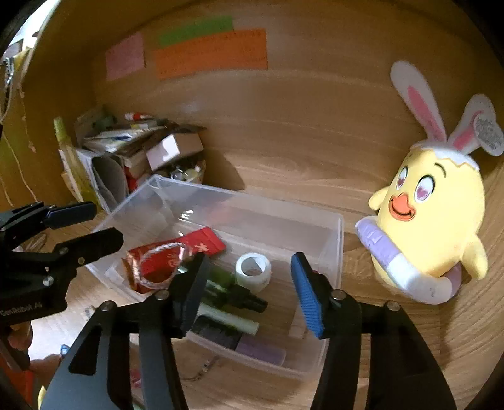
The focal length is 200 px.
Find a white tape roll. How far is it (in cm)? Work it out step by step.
Pixel: (251, 261)
Edges: (236, 272), (271, 272)
Span in pixels = 271 - 236 = 35 px
Physical span ≈ 3.6 cm
Depth = focal length * physical span / span in pixels = 200 * 3.6 / 35 = 20.6 cm
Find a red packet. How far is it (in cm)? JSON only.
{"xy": [158, 266], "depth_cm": 20.4}
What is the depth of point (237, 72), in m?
0.233
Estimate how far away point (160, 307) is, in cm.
6.6
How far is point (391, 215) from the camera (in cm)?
17.0
